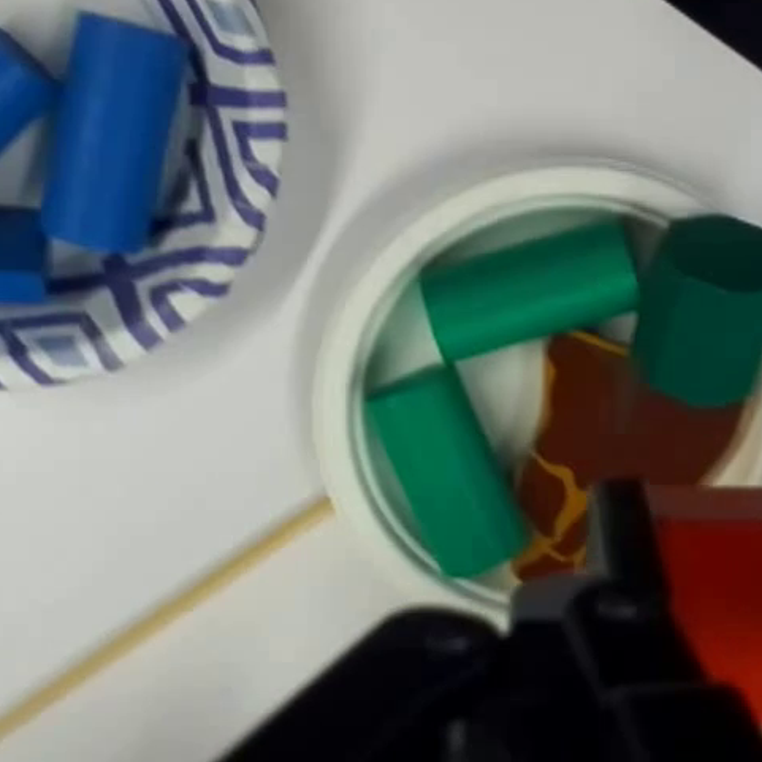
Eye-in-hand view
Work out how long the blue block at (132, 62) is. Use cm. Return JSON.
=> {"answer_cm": 6.2}
